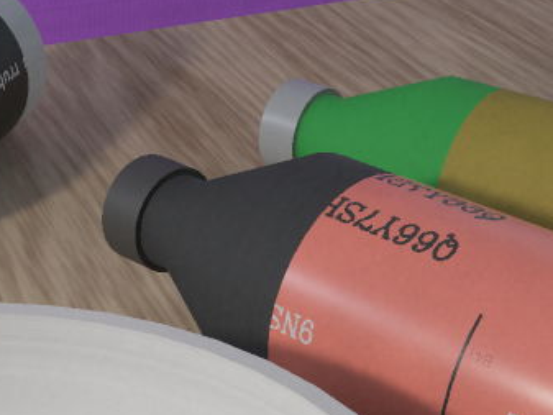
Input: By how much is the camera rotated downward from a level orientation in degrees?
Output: About 28 deg
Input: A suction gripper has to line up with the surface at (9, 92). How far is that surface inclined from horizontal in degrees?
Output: About 88 deg
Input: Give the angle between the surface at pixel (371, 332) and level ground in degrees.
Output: About 62 deg
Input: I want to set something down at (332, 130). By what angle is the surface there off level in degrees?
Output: About 56 deg
